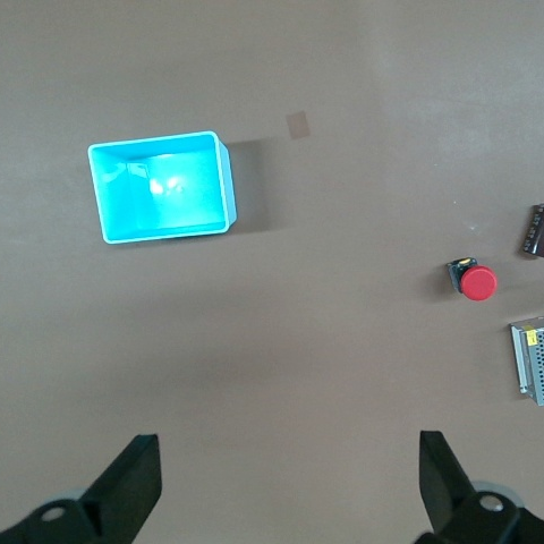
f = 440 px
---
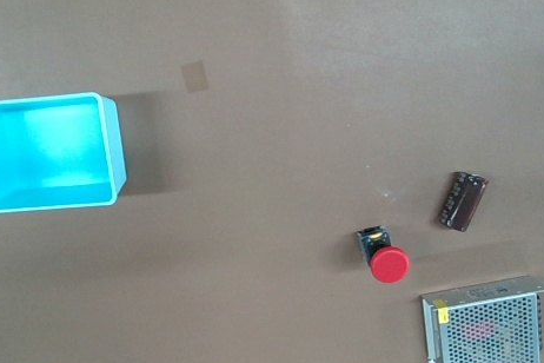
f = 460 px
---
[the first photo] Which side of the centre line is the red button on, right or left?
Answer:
right
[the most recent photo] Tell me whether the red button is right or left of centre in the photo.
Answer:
right
